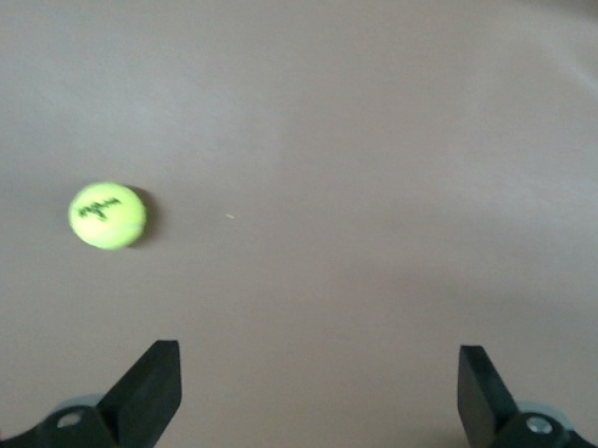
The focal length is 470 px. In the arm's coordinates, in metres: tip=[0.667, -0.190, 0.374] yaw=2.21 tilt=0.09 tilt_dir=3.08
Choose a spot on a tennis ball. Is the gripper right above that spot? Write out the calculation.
Tennis ball: at (106, 211)
Going straight down, the gripper lands at: (321, 242)
Gap right in the image ≈ -0.214 m
Gap up in the image ≈ 0.043 m
Image right, in the arm's axes = (cos(yaw), sin(yaw)) = (cos(2.21), sin(2.21)) = (-0.597, 0.803)
Image up, in the arm's axes = (-sin(yaw), cos(yaw)) = (-0.803, -0.597)
Move = gap right × image right + gap up × image up = -0.214 × (-0.597, 0.803) + 0.043 × (-0.803, -0.597) = (0.093, -0.198) m
Goal = tip + move = (0.667, -0.190) + (0.093, -0.198) = (0.760, -0.388) m
Length of the move = √(0.093² + (-0.198)²) = 0.219 m
Lined up (within 0.02 m)? 0.219 ≥ 0.02, so no
